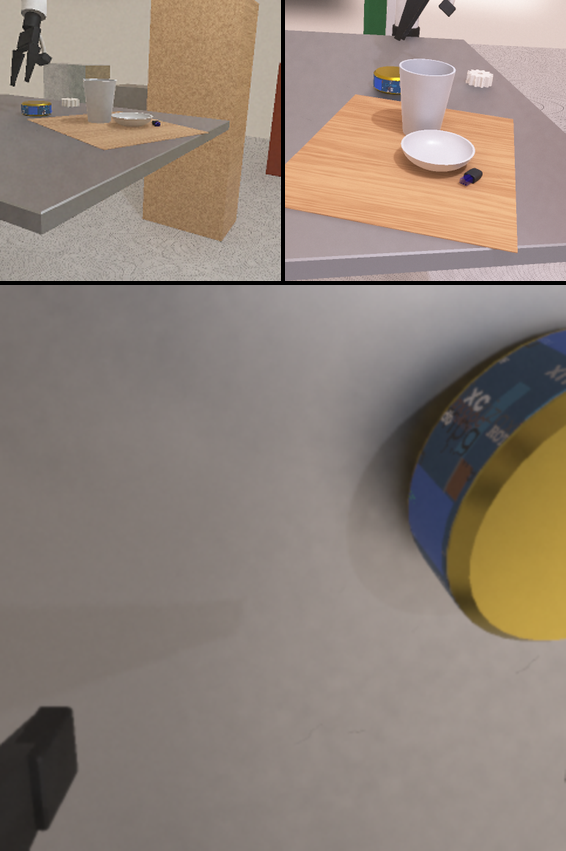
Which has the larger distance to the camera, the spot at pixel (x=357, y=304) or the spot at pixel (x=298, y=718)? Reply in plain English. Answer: Probably the spot at pixel (x=298, y=718).
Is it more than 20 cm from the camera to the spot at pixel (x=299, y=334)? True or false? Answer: False.
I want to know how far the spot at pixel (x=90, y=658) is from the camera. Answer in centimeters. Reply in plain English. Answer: About 18.8 cm from the camera.
